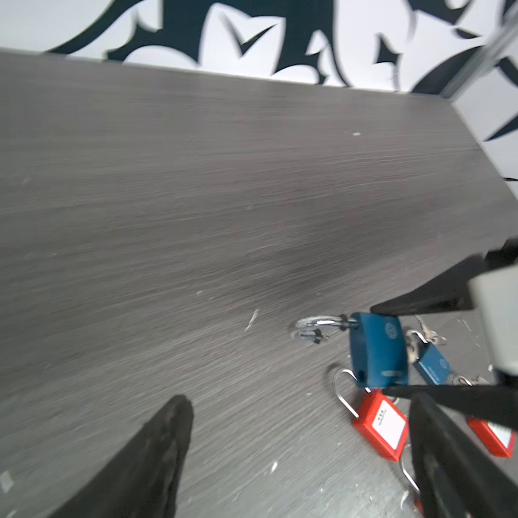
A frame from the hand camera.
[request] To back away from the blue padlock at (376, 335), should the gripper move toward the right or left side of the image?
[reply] left
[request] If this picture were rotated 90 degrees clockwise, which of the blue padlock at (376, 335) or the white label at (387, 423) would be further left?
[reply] the white label
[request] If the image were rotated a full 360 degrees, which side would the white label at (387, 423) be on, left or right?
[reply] right
